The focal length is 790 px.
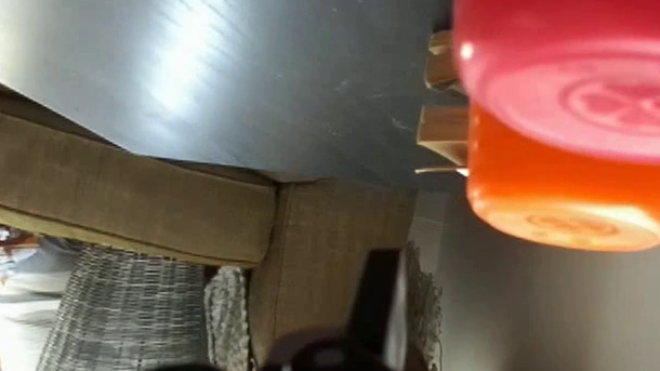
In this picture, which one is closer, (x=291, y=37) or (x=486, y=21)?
(x=486, y=21)

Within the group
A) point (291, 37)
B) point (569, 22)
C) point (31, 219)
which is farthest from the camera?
point (31, 219)

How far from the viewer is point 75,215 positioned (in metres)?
1.199

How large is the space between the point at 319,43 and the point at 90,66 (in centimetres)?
16.2

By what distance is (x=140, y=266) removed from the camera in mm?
1360

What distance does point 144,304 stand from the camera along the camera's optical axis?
134.7cm

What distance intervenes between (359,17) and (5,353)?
141.6cm

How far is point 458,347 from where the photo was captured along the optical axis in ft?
4.846

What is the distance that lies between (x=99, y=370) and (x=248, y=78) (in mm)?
1015

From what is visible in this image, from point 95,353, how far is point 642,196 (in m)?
1.251

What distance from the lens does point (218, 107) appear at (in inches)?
18.86

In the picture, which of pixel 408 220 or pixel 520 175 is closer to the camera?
pixel 520 175

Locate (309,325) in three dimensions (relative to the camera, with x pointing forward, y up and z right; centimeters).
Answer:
(124.6, -21.6, -2.7)

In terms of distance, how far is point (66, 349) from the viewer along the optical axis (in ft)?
4.381

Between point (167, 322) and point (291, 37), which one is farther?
point (167, 322)

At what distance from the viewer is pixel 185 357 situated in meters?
1.370

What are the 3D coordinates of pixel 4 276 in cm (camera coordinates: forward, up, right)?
(141.8, -15.1, -52.4)

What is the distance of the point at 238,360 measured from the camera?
1.330 m

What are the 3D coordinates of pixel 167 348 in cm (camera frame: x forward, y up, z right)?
(134.9, -26.6, -25.7)

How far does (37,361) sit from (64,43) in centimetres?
119.1

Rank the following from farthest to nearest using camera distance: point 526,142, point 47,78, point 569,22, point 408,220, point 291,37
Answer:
1. point 408,220
2. point 47,78
3. point 291,37
4. point 526,142
5. point 569,22

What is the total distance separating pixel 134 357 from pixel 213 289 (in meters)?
0.165

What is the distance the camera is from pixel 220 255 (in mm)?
1269
